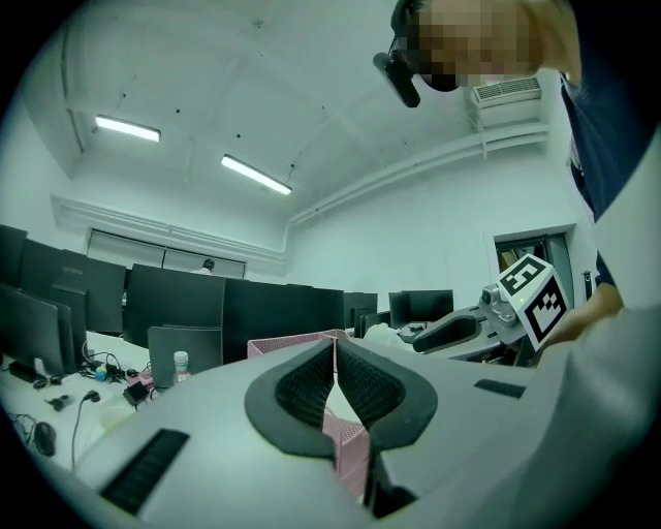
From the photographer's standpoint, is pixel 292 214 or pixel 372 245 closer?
pixel 372 245

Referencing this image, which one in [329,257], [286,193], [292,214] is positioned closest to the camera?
[286,193]

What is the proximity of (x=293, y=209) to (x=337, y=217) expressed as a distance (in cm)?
132.5

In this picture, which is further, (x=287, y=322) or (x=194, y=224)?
(x=194, y=224)

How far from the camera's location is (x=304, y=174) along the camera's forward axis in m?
2.80

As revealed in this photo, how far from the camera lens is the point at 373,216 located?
2593 millimetres

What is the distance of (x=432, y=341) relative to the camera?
0.610 ft

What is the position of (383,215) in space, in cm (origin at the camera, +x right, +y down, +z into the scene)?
(87.7, -81.1, 246.0)

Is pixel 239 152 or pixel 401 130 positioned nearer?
pixel 401 130

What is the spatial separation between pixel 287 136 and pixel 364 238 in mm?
2086

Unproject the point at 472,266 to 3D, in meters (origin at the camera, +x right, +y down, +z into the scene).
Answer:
(1.699, 0.025, 1.494)

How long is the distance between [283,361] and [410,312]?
176.1cm

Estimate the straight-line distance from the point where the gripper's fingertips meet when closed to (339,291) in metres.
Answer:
0.64

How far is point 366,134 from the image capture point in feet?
6.25

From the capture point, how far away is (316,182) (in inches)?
119.14

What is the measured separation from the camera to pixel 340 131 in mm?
1927

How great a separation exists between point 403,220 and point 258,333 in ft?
7.85

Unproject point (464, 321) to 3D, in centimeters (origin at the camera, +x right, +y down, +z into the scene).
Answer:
(18.9, 8.2, 17.4)

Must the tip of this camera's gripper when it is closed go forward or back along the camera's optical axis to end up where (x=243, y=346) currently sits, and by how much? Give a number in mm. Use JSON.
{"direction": "forward", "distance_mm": 266}

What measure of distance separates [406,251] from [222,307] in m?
2.26

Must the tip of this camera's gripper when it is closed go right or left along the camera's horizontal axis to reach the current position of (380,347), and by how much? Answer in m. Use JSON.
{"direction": "right", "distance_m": 0.021}

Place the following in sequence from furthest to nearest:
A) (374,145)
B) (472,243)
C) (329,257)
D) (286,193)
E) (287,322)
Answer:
(329,257), (286,193), (374,145), (472,243), (287,322)

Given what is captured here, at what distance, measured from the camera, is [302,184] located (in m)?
3.07

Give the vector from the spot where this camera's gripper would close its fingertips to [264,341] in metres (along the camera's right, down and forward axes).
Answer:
(-0.176, 0.144, 0.245)

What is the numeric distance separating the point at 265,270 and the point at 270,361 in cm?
393.9

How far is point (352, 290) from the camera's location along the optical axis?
263.1 cm

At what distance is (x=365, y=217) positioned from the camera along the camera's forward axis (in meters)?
2.70
